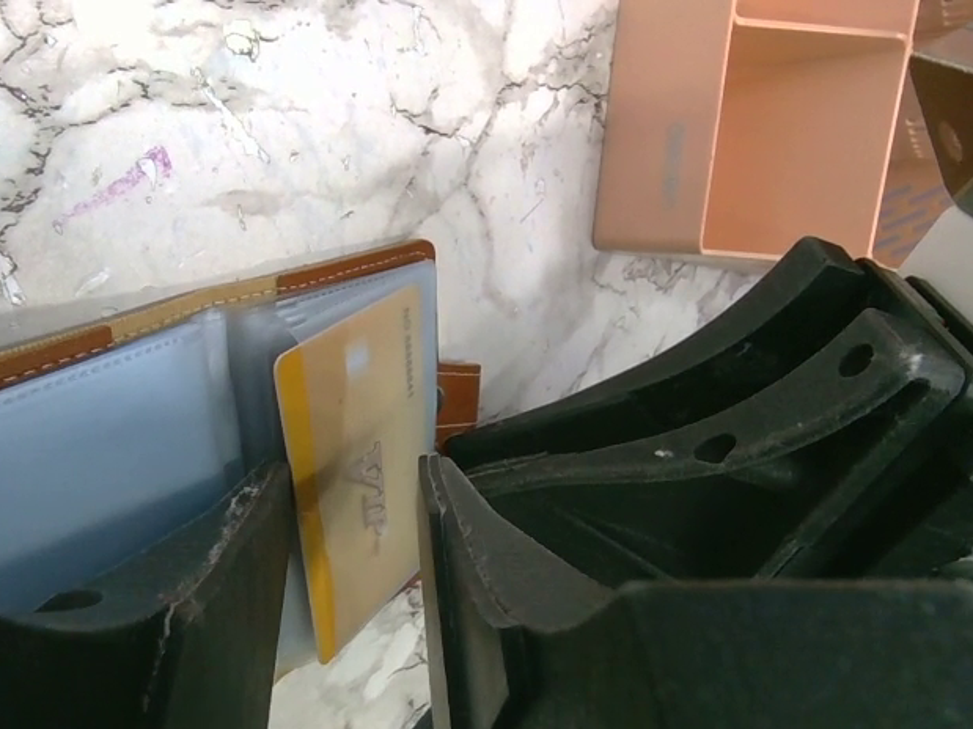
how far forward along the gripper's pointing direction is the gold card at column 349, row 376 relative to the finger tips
About 2 centimetres
